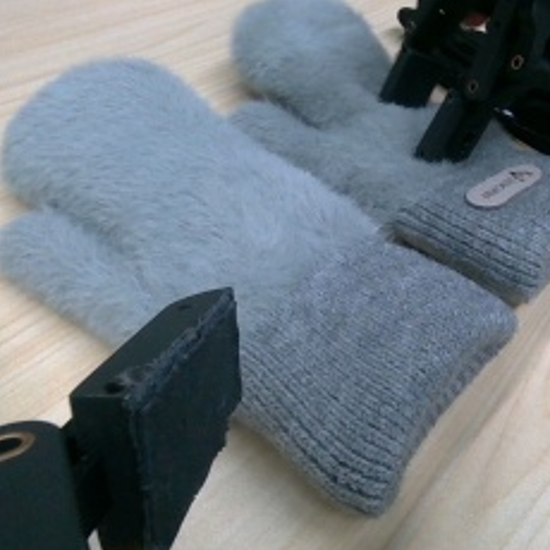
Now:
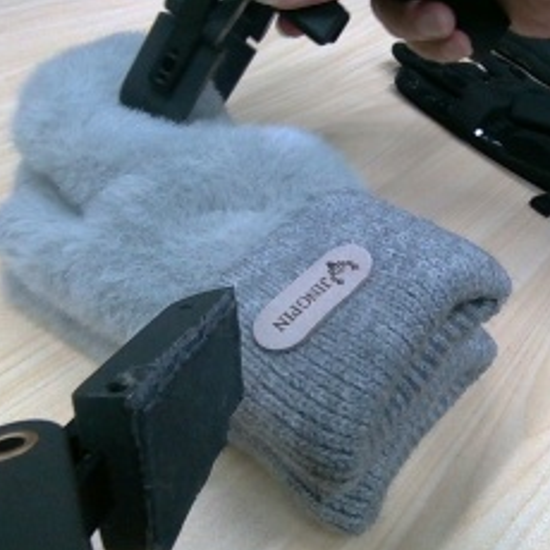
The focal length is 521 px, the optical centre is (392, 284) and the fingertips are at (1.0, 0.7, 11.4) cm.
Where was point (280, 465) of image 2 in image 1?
[293, 448]
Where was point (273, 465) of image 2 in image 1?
[287, 444]
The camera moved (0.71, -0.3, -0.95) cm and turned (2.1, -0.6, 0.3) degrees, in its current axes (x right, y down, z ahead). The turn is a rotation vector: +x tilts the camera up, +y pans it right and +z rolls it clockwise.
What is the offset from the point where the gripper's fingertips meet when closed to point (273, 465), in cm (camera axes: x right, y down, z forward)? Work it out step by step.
Same point in image 1: (287, 444)
Lens distortion: small
Without the rotation = (287, 444) rotated by (-2.1, 0.6, -0.3) degrees = (292, 465)
Parallax in x = 292 - 273 = 19 px
Pixels from centre = 292 - 392 = -100 px
Depth = (focal length * move right - pixels from centre * move ahead) / parallax = (521 * 0.71 - (-100) * (-0.95)) / 19 = (369.91 - 95) / 19 = 274.91 / 19 = 14.5 cm
Right of the camera = (x - centre x) * depth / focal length = (273 - 392) * 14.5 / 521 = -3.3 cm
Down from the camera = (y - centre y) * depth / focal length = (465 - 284) * 14.5 / 521 = 5.0 cm
From the fingertips = (right, down, depth) - fingertips = (-3.3, 5.0, 14.5) - (1.0, 0.7, 11.4) = (-4.3, 4.3, 3.1) cm
Between the fingers? no
